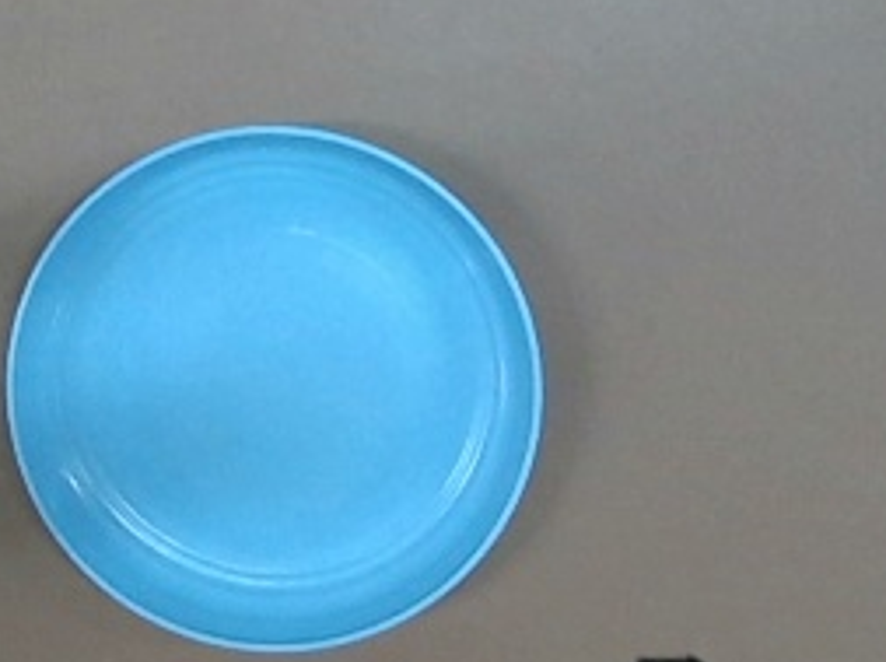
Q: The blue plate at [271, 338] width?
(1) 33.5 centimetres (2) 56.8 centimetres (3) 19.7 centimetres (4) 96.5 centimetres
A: 3
